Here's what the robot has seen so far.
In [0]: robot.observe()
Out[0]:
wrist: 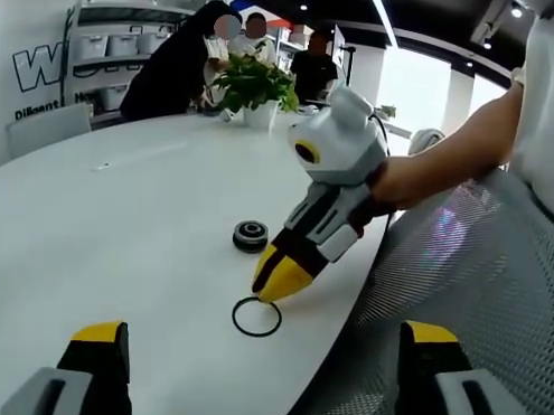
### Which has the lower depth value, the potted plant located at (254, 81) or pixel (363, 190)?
pixel (363, 190)

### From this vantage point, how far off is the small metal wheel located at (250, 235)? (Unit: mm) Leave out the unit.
272

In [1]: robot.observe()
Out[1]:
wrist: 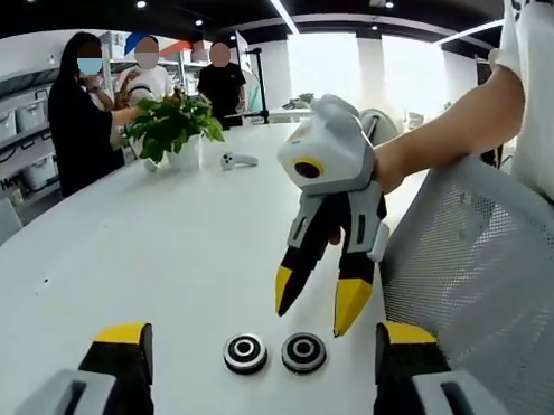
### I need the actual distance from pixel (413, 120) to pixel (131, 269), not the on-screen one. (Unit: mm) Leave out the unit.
5382

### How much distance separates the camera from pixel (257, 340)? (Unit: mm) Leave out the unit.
202

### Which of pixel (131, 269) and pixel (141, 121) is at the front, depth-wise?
pixel (131, 269)

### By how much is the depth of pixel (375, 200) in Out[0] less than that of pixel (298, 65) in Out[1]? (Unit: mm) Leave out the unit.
4617

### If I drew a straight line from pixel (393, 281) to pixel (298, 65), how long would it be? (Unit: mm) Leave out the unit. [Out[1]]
5710

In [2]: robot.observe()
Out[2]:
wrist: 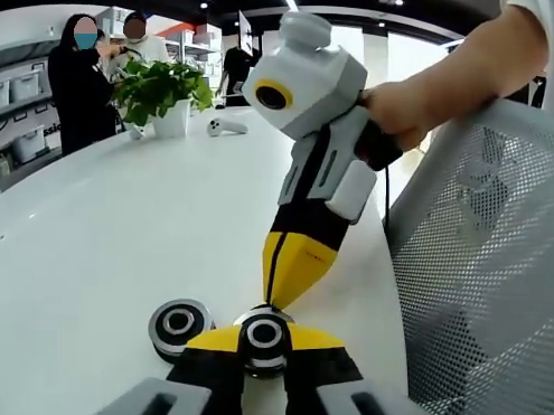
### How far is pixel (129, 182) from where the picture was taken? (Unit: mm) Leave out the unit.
375

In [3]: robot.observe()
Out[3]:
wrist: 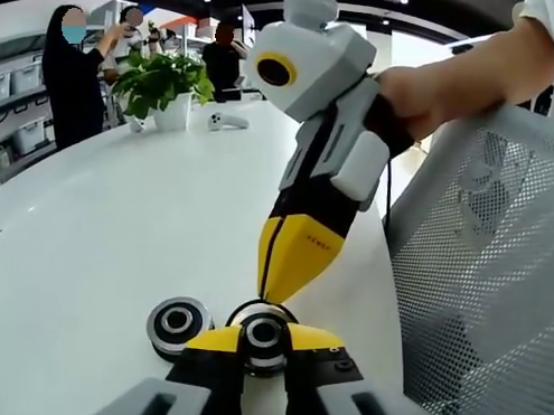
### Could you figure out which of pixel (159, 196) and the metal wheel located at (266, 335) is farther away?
pixel (159, 196)

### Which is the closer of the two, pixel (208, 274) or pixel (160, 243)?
pixel (208, 274)

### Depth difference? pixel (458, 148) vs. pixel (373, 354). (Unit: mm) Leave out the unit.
69

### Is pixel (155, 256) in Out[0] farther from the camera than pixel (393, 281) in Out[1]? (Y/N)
N

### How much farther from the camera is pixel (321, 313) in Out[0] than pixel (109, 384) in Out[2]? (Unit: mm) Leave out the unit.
122

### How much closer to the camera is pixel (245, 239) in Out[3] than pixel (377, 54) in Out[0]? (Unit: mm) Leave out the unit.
4166

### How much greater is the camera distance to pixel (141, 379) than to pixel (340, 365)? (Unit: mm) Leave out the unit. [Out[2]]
24

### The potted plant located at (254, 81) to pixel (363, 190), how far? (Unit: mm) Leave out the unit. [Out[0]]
799

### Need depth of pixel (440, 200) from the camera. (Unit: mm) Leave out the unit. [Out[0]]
294

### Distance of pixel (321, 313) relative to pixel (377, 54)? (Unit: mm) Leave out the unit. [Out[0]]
6111

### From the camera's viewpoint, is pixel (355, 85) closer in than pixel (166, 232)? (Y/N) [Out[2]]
Y

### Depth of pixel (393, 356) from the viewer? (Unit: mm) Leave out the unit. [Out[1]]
68

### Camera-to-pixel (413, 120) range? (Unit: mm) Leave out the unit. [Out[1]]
4203

